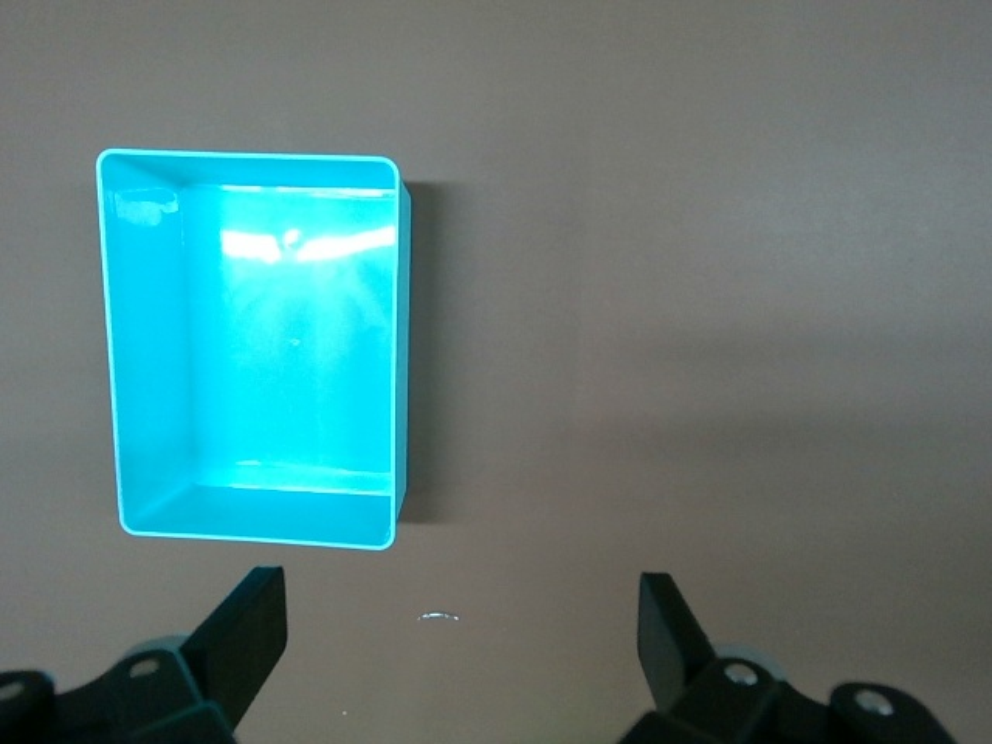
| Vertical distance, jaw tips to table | 0.427 m |
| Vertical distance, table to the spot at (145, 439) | 0.062 m |
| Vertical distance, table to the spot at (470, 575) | 0.000 m |
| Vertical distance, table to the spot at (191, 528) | 0.093 m |
